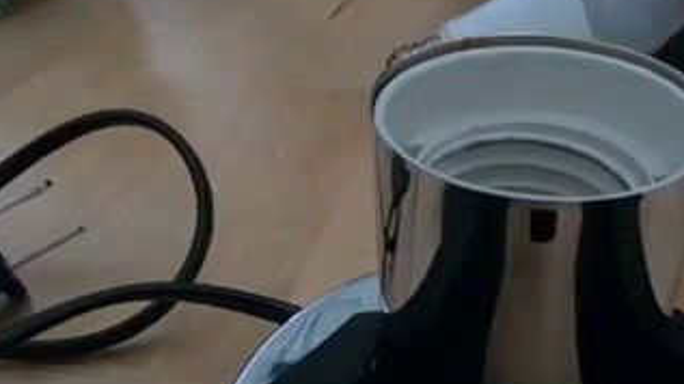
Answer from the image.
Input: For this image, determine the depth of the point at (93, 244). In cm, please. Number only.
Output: 18.0
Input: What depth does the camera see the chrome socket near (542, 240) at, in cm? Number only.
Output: 6.9
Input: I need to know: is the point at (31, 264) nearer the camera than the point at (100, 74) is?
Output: Yes
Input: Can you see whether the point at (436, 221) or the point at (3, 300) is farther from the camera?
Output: point at (3, 300)
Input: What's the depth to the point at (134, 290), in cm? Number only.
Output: 14.9
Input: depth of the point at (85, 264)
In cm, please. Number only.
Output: 17.5
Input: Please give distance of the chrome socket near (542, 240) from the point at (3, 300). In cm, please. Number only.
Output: 13.7
